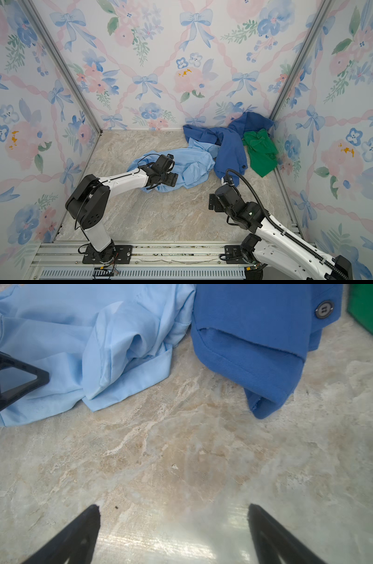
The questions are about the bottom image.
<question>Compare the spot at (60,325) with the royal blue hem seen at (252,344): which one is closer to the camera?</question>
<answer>the royal blue hem seen at (252,344)</answer>
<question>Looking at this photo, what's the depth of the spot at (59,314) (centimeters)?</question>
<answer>roughly 25.6cm</answer>
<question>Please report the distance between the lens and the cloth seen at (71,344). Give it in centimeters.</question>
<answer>roughly 25.0cm</answer>
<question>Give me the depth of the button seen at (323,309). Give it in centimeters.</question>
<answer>roughly 22.1cm</answer>
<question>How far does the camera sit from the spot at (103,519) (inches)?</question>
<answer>roughly 8.3in</answer>
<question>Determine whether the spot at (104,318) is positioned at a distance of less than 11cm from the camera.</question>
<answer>nope</answer>
